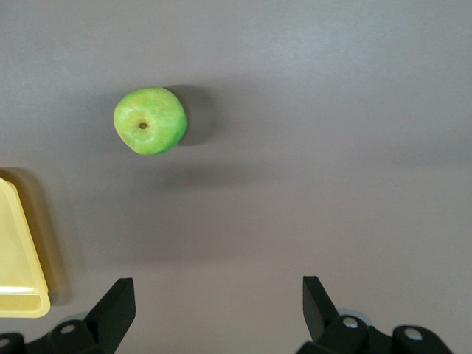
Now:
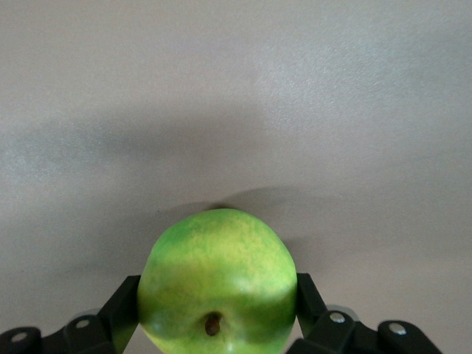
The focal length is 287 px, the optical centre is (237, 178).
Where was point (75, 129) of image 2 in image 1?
[91, 33]
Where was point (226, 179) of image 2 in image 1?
[164, 69]
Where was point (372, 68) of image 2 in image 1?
[239, 18]
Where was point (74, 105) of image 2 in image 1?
[91, 19]
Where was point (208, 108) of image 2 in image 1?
[157, 29]
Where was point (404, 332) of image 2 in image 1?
on the gripper
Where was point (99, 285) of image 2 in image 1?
[98, 120]
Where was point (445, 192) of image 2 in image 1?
[275, 91]
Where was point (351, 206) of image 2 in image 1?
[227, 92]
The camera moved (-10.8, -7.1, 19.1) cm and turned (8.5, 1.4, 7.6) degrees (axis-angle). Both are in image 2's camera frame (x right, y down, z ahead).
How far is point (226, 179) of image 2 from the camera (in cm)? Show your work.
Match in image 1: (164, 69)
Lens distortion: small
With the camera's turn undone = (164, 69) rotated by (-8.5, -1.4, -7.6) degrees = (149, 125)
Parallax in x = 149 - 226 = -77 px
Pixels from centre = 149 - 237 = -88 px
Depth = (focal length * move right - pixels from centre * move ahead) / parallax = (287 * (-10.8) - (-88) * 19.1) / (-77) = (-3099.6 - (-1680.8)) / (-77) = -1418.8 / (-77) = 18.4 cm
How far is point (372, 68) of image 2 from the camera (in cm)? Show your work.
Match in image 1: (239, 18)
Lens distortion: small
With the camera's turn undone = (239, 18) rotated by (-8.5, -1.4, -7.6) degrees = (215, 71)
Parallax in x = 215 - 372 = -157 px
Pixels from centre = 215 - 237 = -22 px
Depth = (focal length * move right - pixels from centre * move ahead) / parallax = (287 * (-10.8) - (-22) * 19.1) / (-157) = (-3099.6 - (-420.2)) / (-157) = -2679.4 / (-157) = 17.1 cm
